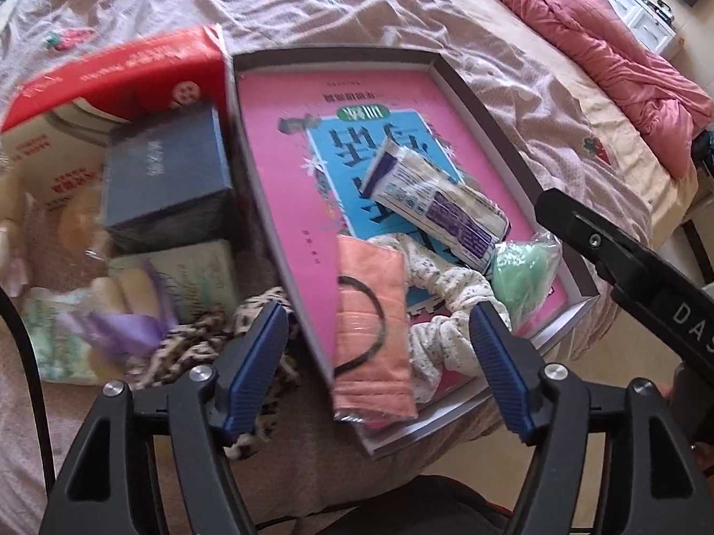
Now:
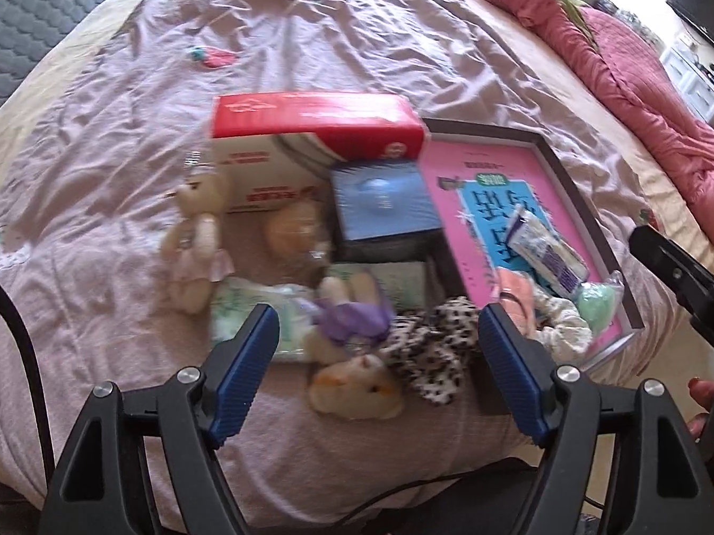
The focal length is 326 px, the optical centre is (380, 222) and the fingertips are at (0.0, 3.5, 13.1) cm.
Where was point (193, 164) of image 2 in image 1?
[0, 166]
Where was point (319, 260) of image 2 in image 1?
[94, 257]
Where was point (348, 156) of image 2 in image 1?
[128, 115]
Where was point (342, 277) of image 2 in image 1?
[116, 275]
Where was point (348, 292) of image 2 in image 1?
[117, 296]
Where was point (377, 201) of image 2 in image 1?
[146, 167]
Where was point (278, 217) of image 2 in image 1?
[66, 209]
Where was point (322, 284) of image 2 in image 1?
[92, 288]
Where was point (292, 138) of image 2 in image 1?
[64, 110]
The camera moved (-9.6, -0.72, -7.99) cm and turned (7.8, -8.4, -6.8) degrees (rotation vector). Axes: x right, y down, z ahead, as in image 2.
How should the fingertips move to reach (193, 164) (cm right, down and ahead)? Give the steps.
Match in image 1: (0, 166)
Lens distortion: too large to triangulate
Depth by eye ~ 22.0 cm
Right of the camera ~ -14.5 cm
Down from the camera ~ -4.5 cm
Offset = (right, down, depth) - fingertips = (-14.5, -4.5, 22.0) - (0.0, 3.5, 13.1) = (-14.5, -8.0, 8.9) cm
Between the fingers? no
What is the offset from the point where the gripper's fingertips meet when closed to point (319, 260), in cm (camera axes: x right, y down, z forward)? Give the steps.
Match in image 1: (94, 257)
Lens distortion: too large to triangulate
Depth by eye ~ 22.9 cm
Right of the camera = (x - centre x) * depth / focal length = (319 - 380) * 22.9 / 326 = -4.3 cm
Down from the camera = (y - centre y) * depth / focal length = (260 - 222) * 22.9 / 326 = 2.7 cm
Offset = (right, down, depth) - fingertips = (-4.3, 2.7, 22.9) - (0.0, 3.5, 13.1) = (-4.3, -0.8, 9.8) cm
Between the fingers? no
